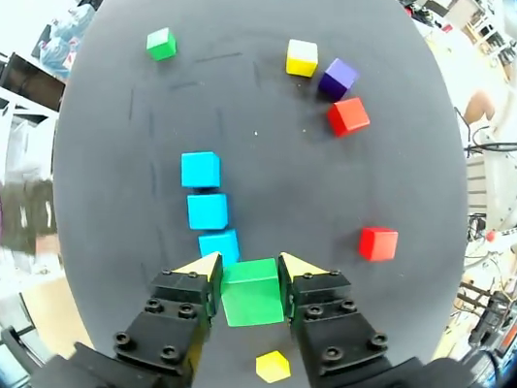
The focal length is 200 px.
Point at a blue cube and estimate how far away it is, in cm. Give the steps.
Position in the image: (200, 168)
Endpoints: (200, 152), (200, 187)
Size in the image = 187 - 152 = 35 px
Actual size ≈ 3.1 cm
Distance from the camera = focal length · actual size / size in the image = 200 · 3.1 / 35 = 17.7 cm
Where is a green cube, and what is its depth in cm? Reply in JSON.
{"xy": [161, 42], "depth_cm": 19.4}
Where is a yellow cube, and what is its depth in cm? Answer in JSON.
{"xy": [302, 57], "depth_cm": 18.1}
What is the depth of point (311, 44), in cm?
18.3
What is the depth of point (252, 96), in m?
0.21
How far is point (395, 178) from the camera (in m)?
0.20
